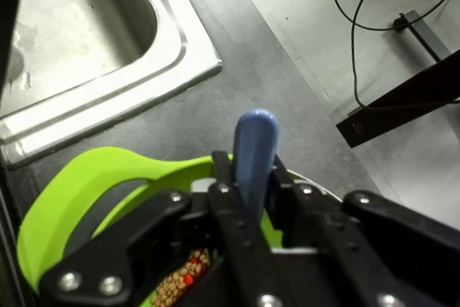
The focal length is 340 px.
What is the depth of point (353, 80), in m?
1.37
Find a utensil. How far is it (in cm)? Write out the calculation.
Location: (257, 136)
Edges: (233, 161), (274, 166)
Size in the image = √((274 - 233)² + (166 - 161)²) = 41 px
Actual size ≈ 1.7 cm
Depth = focal length × actual size / size in the image = 340 × 1.7 / 41 = 14.1 cm
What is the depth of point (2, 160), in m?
0.23
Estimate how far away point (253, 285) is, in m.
0.07
